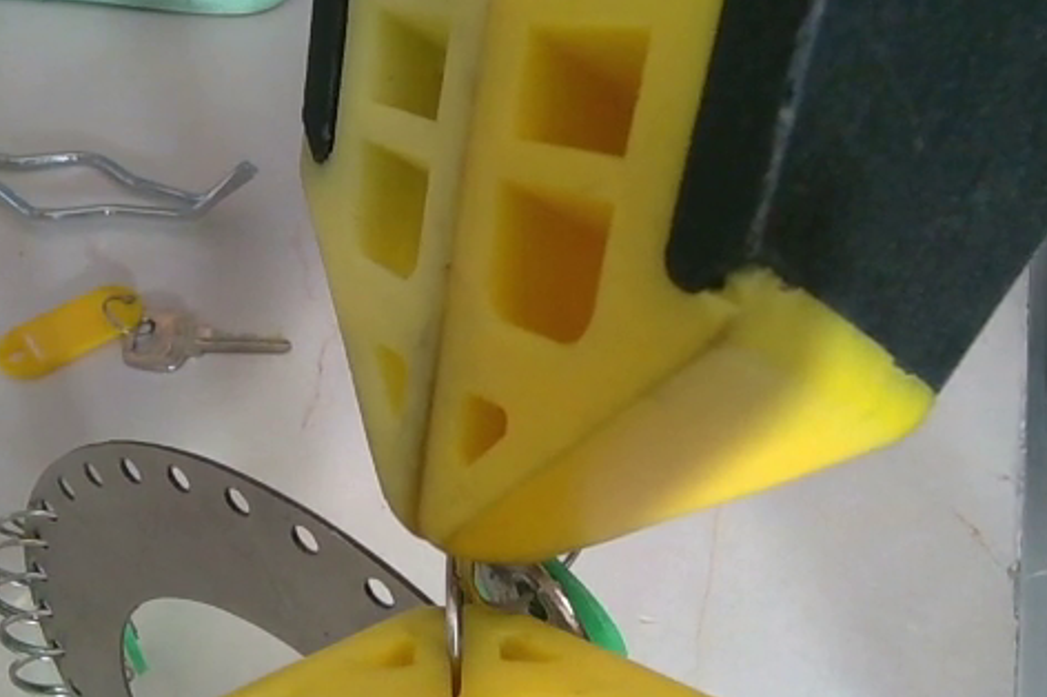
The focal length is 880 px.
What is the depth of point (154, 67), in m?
0.389
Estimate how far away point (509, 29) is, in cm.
6.2
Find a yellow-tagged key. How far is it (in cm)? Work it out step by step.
Pixel: (92, 320)
Endpoints: (1, 365), (138, 297)
Span in pixels = √((138 − 1)² + (365 − 297)²) = 153 px
True span ≈ 4.7 cm
Distance = focal length × true span ÷ span in pixels = 880 × 4.7 ÷ 153 = 27.0 cm
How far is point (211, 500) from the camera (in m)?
0.124
